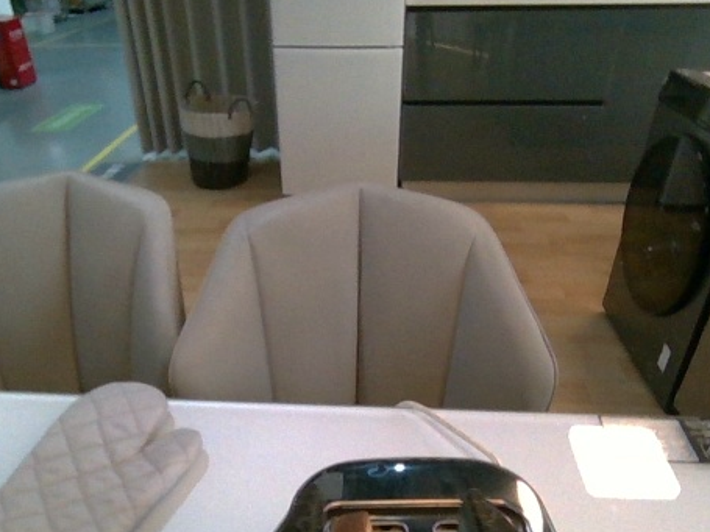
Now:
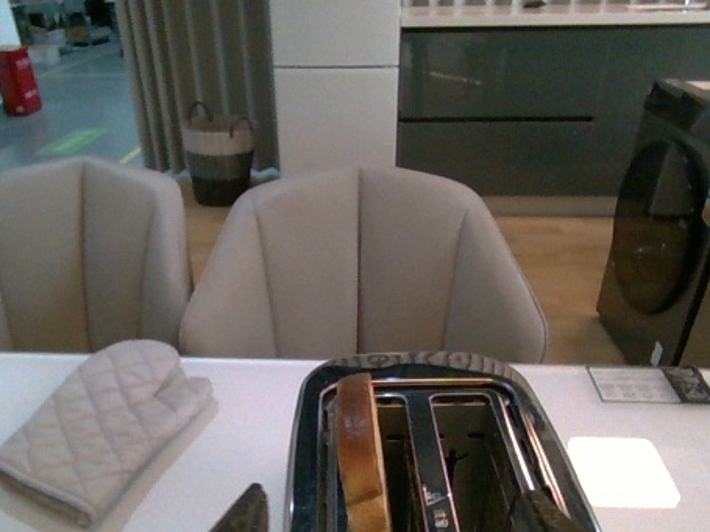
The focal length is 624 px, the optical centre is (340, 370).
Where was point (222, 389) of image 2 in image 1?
[213, 439]
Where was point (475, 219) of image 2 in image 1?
[482, 247]
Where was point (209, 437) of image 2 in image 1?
[198, 499]
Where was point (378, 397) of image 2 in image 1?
[376, 527]
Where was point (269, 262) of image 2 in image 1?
[264, 291]
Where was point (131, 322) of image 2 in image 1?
[120, 348]
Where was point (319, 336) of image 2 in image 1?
[316, 372]
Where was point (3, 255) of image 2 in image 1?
out of view
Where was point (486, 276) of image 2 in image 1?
[493, 310]
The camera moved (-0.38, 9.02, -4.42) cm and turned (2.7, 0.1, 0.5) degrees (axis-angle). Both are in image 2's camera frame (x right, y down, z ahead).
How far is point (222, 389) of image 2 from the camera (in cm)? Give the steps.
In image 1: (213, 439)
Lens distortion: small
With the camera's turn undone = (213, 439) rotated by (-2.7, -0.1, -0.5) degrees = (212, 470)
Shift in y = 470 - 389 = 81 px
Pixels from centre = 470 - 370 = 100 px
Depth = (focal length * move down - pixels from centre * move ahead) / shift = (624 * 9.02 - 100 * (-4.42)) / 81 = (5628.48 - (-442)) / 81 = 6070.48 / 81 = 74.9 cm
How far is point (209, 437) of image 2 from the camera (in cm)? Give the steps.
In image 1: (198, 499)
Lens distortion: small
With the camera's turn undone = (198, 499) rotated by (-2.7, -0.1, -0.5) degrees = (197, 531)
Shift in y = 531 - 437 = 94 px
Pixels from centre = 531 - 370 = 161 px
Depth = (focal length * move down - pixels from centre * move ahead) / shift = (624 * 9.02 - 161 * (-4.42)) / 94 = (5628.48 - (-711.62)) / 94 = 6340.1 / 94 = 67.4 cm
